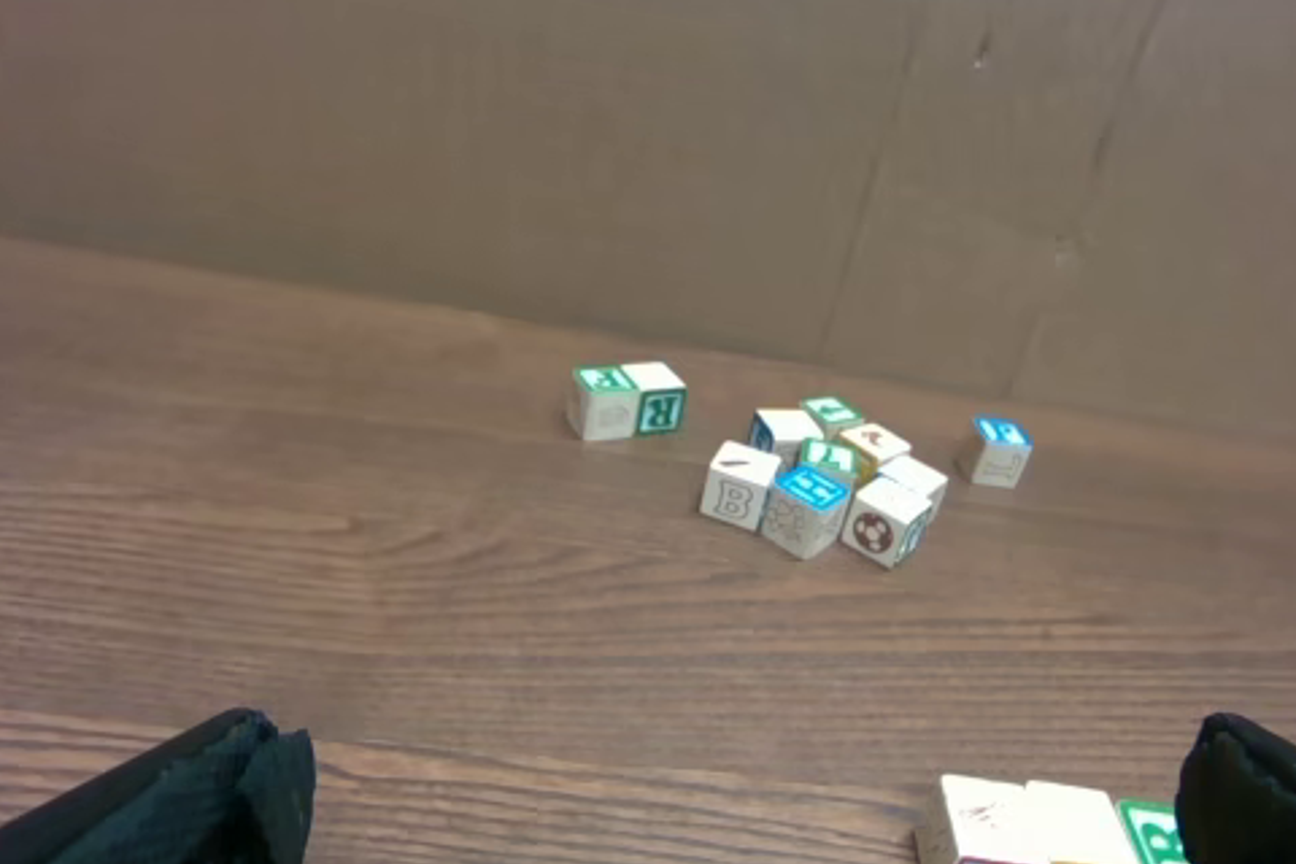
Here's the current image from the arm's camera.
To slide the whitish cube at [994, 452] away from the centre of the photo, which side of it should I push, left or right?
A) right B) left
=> B
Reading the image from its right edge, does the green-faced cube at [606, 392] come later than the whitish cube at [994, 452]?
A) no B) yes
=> B
